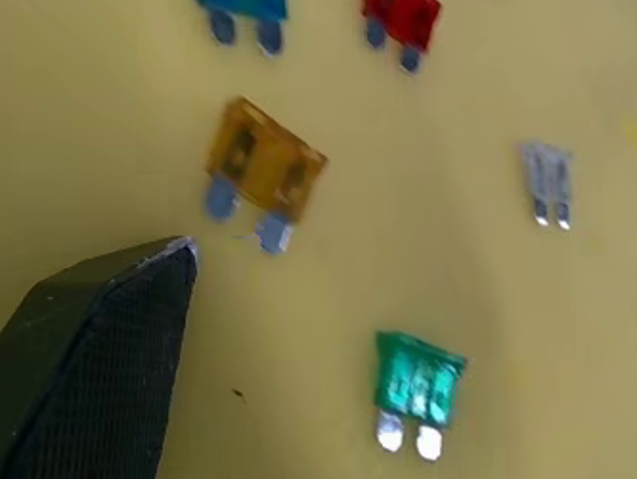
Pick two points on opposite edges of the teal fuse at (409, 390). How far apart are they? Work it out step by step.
True size ≈ 1.9 cm
Edge pixels: (393, 450), (424, 341)
Size in the image = √((424 - 393)² + (450 - 341)²) = 113 px
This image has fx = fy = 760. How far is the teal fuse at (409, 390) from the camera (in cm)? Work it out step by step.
Depth = focal length × true size / size in the image = 760 × 1.9 / 113 = 12.8 cm
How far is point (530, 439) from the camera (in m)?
0.151
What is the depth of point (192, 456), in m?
0.099
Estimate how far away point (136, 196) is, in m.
0.105
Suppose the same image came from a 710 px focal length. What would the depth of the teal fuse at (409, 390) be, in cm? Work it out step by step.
Depth = focal length × true size / size in the image = 710 × 1.9 / 113 = 11.9 cm
